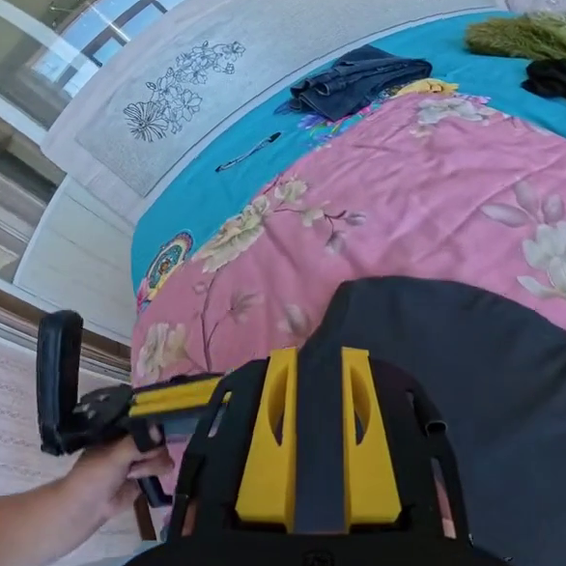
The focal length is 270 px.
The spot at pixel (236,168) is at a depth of 28 in.
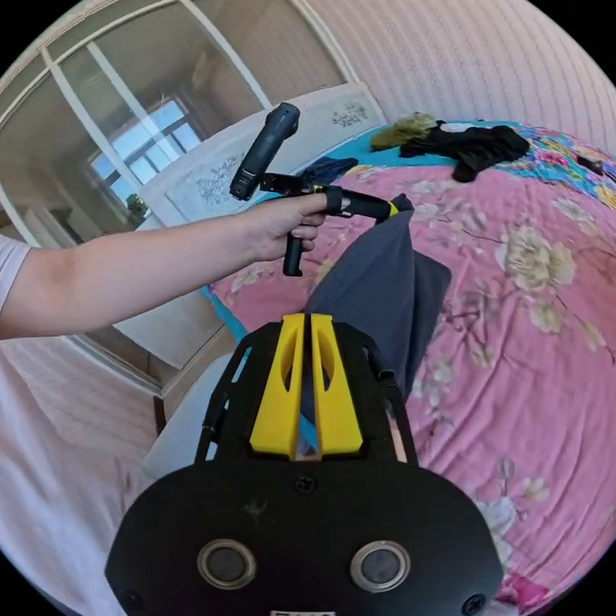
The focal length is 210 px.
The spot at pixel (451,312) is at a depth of 12 in.
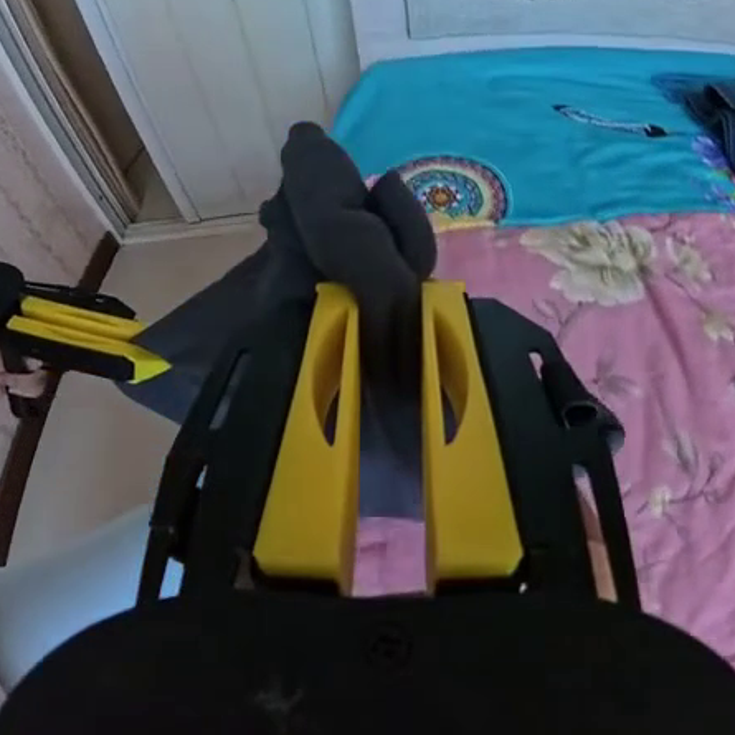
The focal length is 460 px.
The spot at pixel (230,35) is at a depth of 37 in.
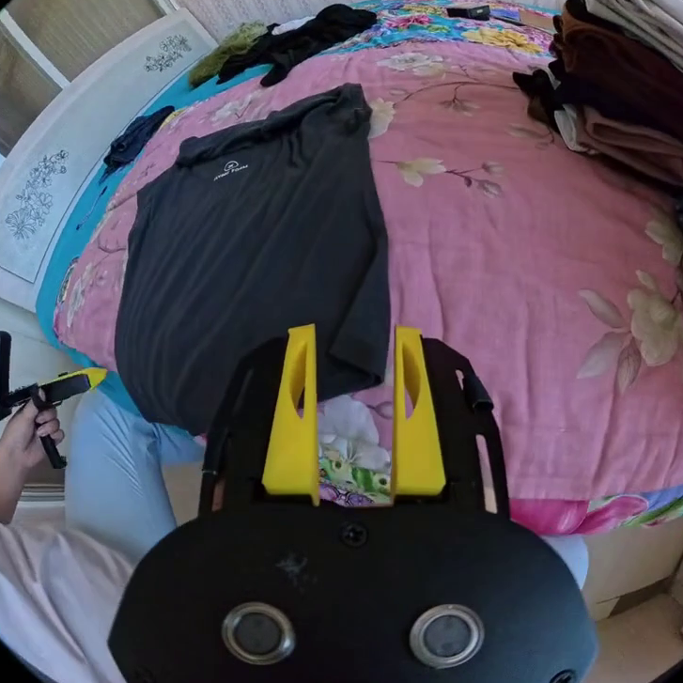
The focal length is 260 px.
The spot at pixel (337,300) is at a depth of 9 in.
